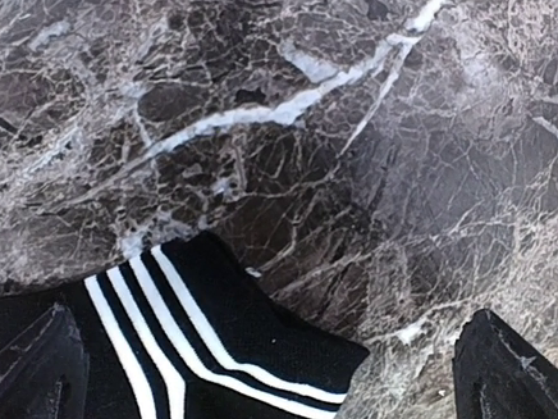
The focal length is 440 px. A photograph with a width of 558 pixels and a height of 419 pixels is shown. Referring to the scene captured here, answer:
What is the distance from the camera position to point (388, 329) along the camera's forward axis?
14.5cm

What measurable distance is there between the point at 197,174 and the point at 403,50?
79 mm

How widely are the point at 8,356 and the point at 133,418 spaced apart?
81 millimetres

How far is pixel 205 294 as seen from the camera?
0.131 metres

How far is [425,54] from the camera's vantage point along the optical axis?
0.136 m

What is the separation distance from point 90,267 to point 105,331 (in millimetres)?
21

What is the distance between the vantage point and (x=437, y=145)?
0.460 feet

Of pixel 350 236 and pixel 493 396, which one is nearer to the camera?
pixel 493 396

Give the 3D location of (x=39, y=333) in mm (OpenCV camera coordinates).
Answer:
(-47, 25, 76)

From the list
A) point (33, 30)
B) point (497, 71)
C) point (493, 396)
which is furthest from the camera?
point (497, 71)

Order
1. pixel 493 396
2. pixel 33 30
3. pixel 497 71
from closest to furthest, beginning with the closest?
1. pixel 493 396
2. pixel 33 30
3. pixel 497 71

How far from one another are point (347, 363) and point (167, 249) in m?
0.069

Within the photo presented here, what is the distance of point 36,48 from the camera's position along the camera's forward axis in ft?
0.394

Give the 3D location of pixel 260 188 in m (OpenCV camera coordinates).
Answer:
(-0.006, -0.006, 0.134)

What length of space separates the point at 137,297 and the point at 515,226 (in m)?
0.135

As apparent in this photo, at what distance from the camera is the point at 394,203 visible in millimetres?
140

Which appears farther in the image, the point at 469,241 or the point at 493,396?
the point at 469,241

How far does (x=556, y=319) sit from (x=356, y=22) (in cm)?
14.2

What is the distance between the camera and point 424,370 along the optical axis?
14.8 cm

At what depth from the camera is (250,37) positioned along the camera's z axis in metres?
0.129

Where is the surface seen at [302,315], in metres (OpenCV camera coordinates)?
(0.008, 0.035, 0.141)

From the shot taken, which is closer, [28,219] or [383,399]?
[28,219]

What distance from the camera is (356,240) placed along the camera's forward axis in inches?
5.52
